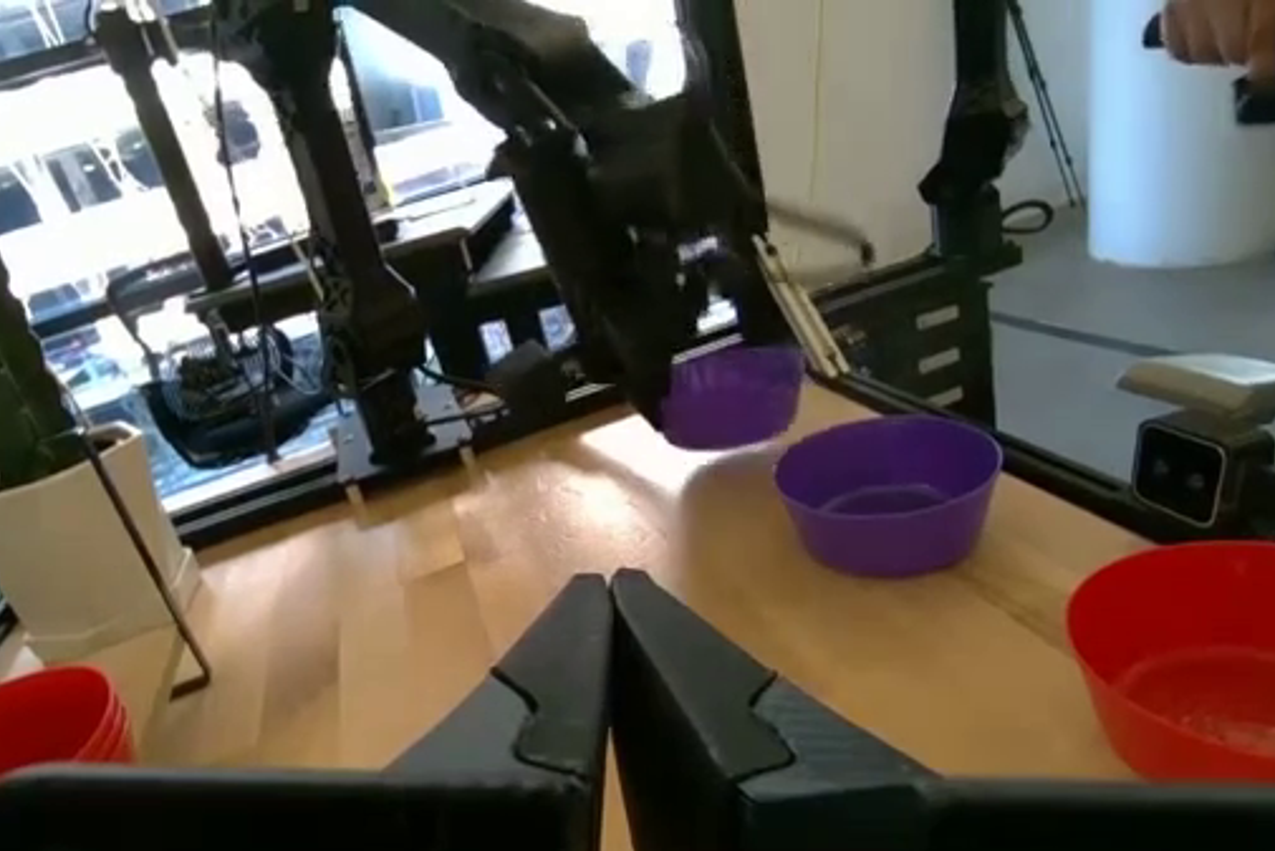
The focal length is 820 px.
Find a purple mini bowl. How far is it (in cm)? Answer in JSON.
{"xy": [887, 481], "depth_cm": 50.8}
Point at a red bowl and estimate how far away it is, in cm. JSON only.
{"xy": [1200, 619], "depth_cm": 34.0}
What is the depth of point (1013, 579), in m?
0.415
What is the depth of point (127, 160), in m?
3.106
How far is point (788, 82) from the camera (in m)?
2.965
